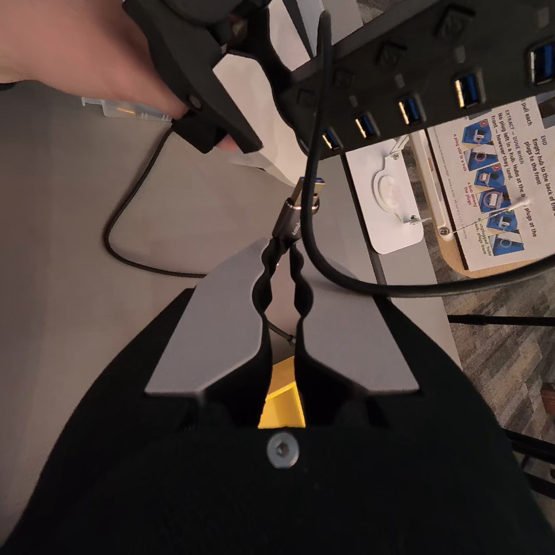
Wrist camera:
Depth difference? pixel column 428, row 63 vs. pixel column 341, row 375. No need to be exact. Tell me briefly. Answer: Roughly 3cm.
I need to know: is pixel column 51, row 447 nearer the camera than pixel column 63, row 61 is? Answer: no
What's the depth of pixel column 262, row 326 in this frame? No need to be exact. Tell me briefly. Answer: Pixel column 262, row 326 sits about 8cm away.
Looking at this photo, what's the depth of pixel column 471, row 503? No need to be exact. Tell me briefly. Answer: The depth is 5cm.
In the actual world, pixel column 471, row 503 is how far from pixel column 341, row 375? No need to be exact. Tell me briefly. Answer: Approximately 3cm.
